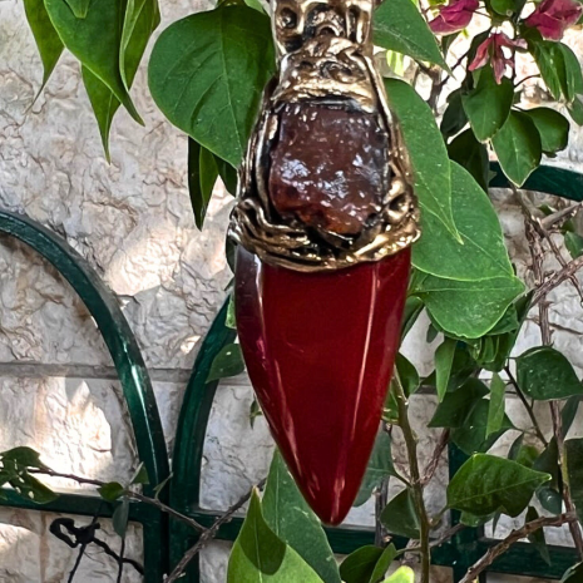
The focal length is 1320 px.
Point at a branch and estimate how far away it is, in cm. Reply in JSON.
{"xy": [513, 540], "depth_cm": 52.2}
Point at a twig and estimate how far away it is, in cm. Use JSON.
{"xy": [126, 493], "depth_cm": 73.4}
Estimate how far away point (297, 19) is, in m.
0.32
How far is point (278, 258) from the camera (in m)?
0.32
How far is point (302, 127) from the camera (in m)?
0.31
